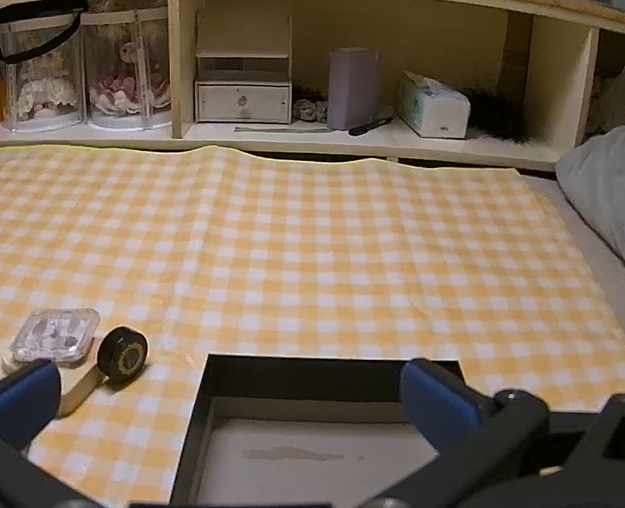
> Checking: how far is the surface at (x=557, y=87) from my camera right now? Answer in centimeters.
87.2
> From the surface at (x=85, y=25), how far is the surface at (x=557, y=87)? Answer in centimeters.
86.9
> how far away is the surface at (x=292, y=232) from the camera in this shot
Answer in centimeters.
65.5
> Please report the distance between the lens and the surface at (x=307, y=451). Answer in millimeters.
388
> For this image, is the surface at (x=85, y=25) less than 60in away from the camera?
Yep
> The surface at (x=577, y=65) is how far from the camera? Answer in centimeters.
79.2
